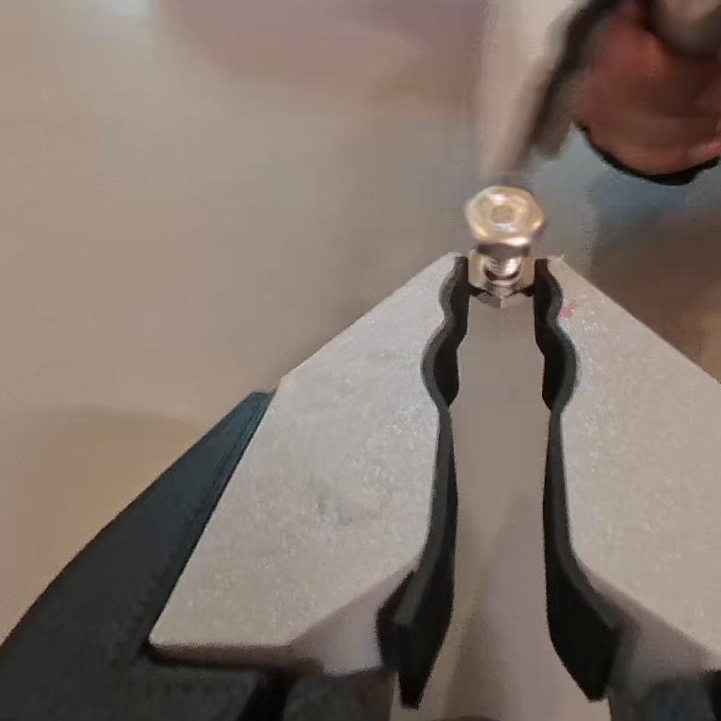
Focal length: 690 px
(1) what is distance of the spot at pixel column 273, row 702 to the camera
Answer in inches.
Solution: around 2.6 in
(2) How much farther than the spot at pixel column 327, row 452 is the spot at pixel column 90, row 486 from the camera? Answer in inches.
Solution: around 4.5 in
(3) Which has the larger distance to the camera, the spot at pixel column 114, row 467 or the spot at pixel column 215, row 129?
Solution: the spot at pixel column 215, row 129
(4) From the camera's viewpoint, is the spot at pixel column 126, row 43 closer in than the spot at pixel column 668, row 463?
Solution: nope
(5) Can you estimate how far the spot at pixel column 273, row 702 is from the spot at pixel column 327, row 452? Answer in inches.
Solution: around 1.2 in
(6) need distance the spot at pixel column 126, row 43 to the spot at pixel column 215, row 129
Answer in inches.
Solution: around 3.1 in
